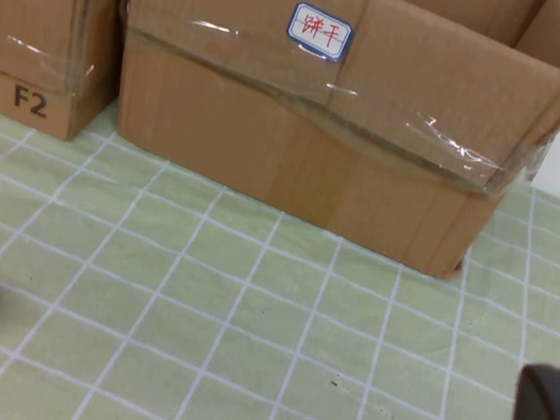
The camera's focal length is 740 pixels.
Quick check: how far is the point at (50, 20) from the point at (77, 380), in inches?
9.3 inches
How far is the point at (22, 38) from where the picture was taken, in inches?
Its depth is about 19.9 inches.
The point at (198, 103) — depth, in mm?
Roughly 523 millimeters.
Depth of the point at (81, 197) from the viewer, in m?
The camera is 0.513 meters from the point at (81, 197).
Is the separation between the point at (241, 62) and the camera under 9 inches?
No.
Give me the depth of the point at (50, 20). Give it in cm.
I'd say 48.8 centimeters.
